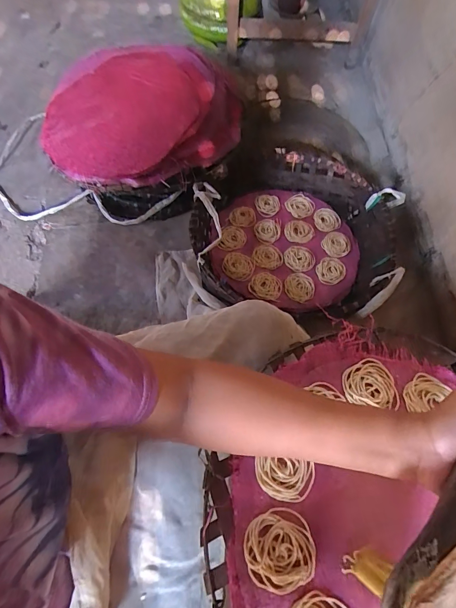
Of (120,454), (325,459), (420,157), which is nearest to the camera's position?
(325,459)

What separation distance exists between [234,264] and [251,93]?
72.4 cm

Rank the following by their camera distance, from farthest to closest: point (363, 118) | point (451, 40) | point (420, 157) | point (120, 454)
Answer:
point (363, 118) → point (420, 157) → point (451, 40) → point (120, 454)

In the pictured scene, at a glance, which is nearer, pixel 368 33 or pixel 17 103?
pixel 17 103

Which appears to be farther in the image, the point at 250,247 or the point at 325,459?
the point at 250,247

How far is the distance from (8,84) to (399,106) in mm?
1130

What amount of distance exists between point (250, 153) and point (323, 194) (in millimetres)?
224

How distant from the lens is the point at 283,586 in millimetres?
328

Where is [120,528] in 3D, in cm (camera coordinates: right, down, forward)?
(-12.7, 26.4, 39.3)

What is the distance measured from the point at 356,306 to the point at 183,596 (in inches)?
21.55

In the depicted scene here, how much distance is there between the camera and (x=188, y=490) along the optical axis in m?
0.404

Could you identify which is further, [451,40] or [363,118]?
[363,118]

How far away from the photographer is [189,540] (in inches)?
14.98

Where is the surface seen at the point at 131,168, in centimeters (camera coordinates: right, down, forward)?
(-19.2, -26.8, 66.5)

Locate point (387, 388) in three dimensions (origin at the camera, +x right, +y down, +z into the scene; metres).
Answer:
(0.202, 0.107, 0.426)

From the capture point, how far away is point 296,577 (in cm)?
33.1

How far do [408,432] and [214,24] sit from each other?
126.2 cm

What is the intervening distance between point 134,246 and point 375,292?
0.566 m

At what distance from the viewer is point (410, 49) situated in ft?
3.115

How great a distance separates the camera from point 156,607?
0.364m

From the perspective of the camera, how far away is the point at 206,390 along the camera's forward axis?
0.312 meters

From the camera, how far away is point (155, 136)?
740 mm

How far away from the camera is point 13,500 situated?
10.27 inches
